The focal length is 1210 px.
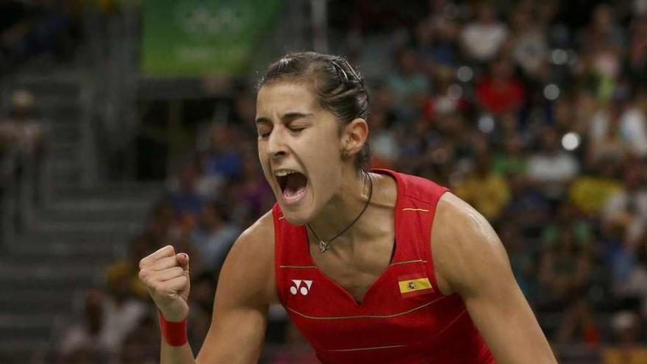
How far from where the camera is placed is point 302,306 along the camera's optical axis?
402cm

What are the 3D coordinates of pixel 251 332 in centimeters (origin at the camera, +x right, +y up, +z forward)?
(-24, -51, 412)

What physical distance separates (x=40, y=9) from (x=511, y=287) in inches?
477

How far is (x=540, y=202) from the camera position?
10312 mm

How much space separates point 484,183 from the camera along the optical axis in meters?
10.0

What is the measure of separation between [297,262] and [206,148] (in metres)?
8.39

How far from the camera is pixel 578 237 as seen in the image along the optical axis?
31.9 feet

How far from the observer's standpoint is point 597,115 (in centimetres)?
1055

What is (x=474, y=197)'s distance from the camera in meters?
9.96

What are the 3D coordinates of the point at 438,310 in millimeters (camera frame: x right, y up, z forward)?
(376, -420, 3939)

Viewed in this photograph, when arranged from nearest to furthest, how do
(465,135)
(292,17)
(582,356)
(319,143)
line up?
(319,143)
(582,356)
(465,135)
(292,17)

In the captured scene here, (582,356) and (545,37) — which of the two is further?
(545,37)

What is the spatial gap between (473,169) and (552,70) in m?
1.92

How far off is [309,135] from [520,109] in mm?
7731

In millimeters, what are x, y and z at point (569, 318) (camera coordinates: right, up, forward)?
(1875, -1037, 9195)

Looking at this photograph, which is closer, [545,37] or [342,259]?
[342,259]

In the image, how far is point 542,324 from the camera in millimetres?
9242

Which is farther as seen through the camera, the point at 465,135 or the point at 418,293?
the point at 465,135

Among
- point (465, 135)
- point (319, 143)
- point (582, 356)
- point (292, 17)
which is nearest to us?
point (319, 143)

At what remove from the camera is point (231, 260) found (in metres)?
4.08

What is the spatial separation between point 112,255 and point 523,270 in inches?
183

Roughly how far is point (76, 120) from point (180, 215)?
11.2ft

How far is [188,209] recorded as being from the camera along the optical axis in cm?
1138
